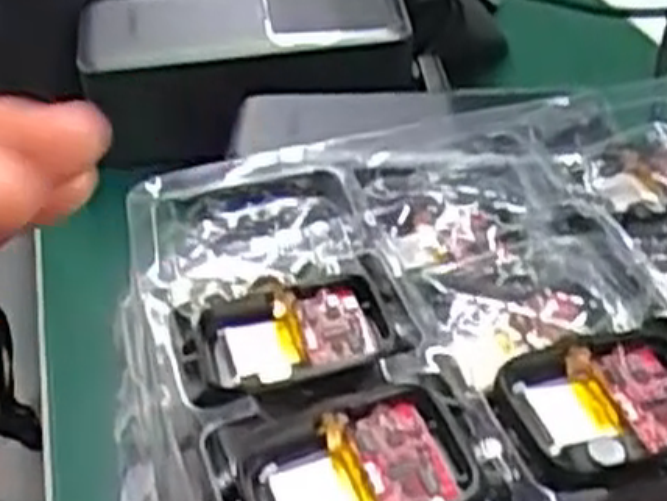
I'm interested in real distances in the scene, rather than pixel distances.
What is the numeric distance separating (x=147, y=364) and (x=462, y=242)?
0.088 metres

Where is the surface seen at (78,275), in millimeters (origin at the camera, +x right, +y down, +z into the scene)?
(-97, 10, 449)

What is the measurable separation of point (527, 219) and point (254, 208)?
0.076 meters

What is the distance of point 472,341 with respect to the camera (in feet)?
0.891

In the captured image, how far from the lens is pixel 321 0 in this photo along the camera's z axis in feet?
1.793

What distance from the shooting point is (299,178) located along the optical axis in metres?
0.328

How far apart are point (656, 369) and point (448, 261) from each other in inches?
2.82

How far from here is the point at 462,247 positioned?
0.304 metres

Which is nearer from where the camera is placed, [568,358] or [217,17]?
[568,358]

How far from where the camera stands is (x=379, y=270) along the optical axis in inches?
11.42

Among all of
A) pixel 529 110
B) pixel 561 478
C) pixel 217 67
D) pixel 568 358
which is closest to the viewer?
pixel 561 478

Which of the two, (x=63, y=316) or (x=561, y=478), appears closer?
(x=561, y=478)

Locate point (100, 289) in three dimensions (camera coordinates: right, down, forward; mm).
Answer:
(-89, 15, 451)

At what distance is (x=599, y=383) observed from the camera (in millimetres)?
244

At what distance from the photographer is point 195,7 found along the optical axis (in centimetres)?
49.1

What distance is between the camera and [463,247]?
0.993 feet

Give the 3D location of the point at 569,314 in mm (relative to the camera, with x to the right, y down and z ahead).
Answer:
(56, 15, 272)

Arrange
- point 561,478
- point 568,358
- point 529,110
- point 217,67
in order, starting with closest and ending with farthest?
point 561,478
point 568,358
point 529,110
point 217,67

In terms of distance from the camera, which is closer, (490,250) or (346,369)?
(346,369)

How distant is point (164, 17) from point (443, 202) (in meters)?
0.232

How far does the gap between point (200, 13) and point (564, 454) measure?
12.96 inches

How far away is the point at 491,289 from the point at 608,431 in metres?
0.056

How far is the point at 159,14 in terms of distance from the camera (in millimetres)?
499
